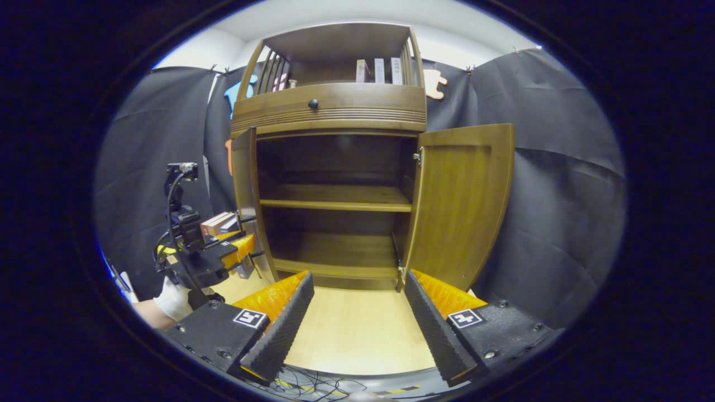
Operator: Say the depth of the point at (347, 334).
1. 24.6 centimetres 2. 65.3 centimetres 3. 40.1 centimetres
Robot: 3. 40.1 centimetres
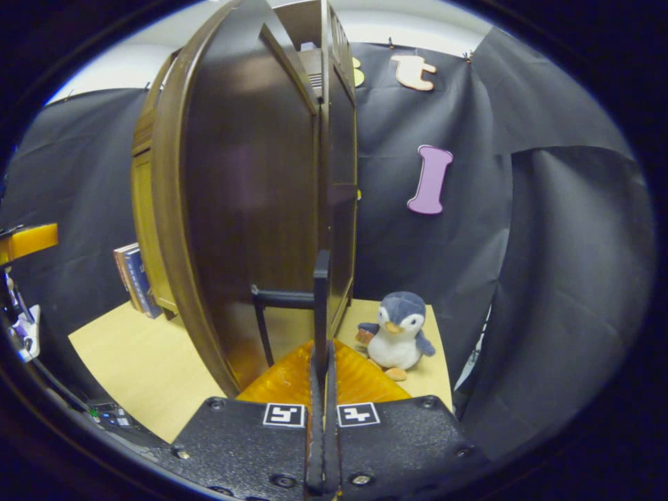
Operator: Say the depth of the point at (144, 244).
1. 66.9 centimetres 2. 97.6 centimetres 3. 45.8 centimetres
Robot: 3. 45.8 centimetres
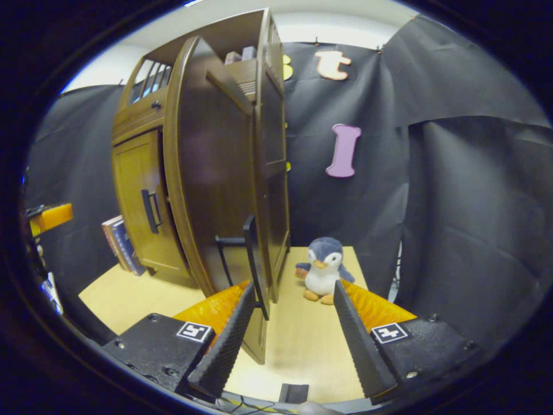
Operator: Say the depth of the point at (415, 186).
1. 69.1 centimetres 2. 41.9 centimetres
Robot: 1. 69.1 centimetres
